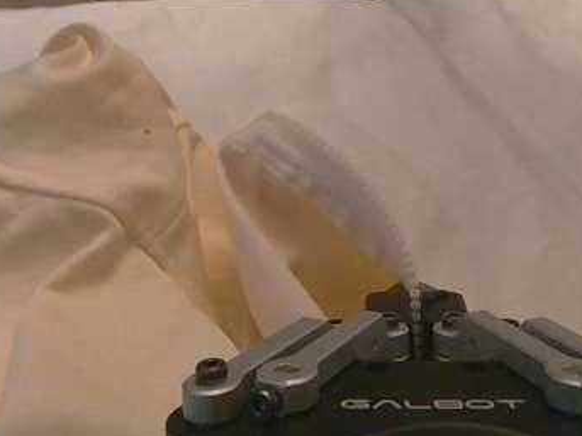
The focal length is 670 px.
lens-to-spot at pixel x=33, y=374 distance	18.5 cm.
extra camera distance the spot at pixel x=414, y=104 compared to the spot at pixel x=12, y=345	20.2 cm.
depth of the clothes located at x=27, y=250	20.8 cm.
